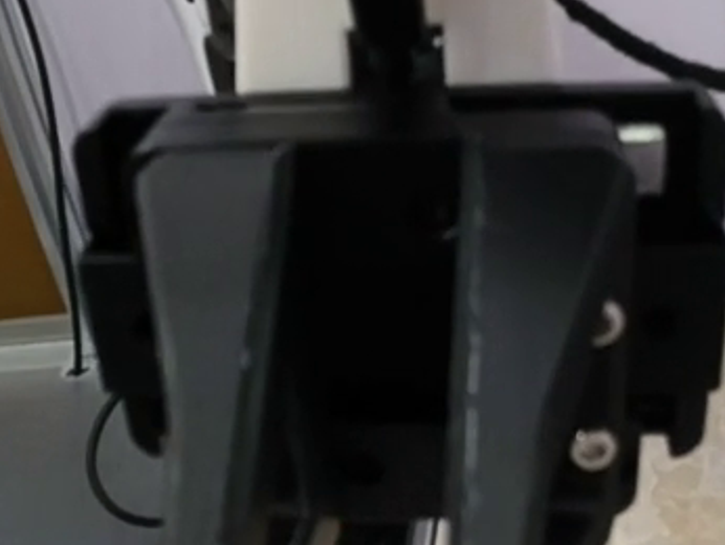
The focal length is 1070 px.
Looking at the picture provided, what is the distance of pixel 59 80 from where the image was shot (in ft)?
2.511

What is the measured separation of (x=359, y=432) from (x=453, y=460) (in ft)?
0.171

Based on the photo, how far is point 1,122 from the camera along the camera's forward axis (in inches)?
30.05

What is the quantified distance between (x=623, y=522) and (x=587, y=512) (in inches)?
16.65

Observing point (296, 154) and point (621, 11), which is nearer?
point (296, 154)

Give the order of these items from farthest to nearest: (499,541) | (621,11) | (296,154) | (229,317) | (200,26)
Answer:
1. (621,11)
2. (200,26)
3. (296,154)
4. (229,317)
5. (499,541)

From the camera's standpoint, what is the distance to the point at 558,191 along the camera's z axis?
12.9 cm

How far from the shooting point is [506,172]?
0.131 m

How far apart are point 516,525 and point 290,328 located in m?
0.044

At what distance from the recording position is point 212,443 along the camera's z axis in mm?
108

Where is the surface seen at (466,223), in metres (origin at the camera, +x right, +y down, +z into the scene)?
(0.012, -0.006, 0.128)

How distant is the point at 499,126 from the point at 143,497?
1.836 feet

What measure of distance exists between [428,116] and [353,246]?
0.021 meters

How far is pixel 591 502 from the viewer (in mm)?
152

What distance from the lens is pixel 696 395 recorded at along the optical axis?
16.6cm

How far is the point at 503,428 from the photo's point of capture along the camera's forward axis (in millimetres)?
109

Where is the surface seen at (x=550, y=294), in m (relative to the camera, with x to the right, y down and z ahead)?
(0.021, 0.002, 0.120)

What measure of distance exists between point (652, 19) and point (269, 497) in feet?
2.061

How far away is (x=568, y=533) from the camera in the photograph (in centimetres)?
14.8

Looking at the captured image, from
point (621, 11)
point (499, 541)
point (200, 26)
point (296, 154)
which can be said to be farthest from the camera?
point (621, 11)

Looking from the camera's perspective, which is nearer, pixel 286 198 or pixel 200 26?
pixel 286 198

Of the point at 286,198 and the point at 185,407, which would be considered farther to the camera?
the point at 286,198

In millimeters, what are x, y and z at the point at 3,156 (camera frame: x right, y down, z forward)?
(-519, -169, 1498)
